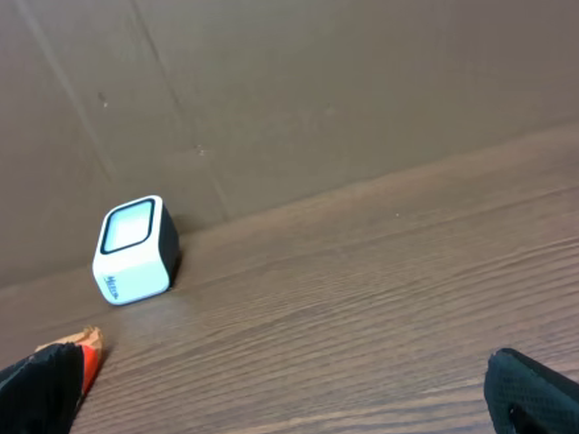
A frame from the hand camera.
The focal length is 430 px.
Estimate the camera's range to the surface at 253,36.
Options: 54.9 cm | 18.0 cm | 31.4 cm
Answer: 54.9 cm
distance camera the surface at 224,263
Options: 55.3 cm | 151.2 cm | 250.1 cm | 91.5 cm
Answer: 55.3 cm
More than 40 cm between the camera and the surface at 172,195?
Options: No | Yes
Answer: Yes
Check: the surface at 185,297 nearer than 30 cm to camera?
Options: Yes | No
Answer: No
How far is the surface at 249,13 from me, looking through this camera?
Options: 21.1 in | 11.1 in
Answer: 21.1 in
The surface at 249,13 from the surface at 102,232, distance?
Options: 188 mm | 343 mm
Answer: 343 mm
